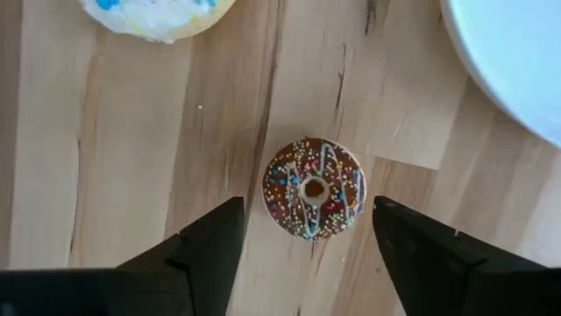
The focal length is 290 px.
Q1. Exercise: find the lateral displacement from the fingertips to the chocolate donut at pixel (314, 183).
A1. Right: 0.3 centimetres

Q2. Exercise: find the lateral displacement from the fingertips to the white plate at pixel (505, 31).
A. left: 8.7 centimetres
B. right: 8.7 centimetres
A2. B

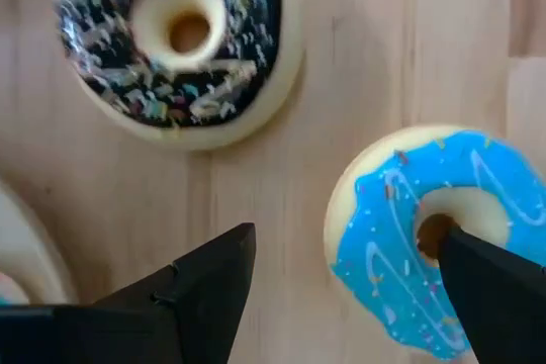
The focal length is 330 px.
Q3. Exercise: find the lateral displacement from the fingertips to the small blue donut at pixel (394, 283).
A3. Right: 1.4 centimetres

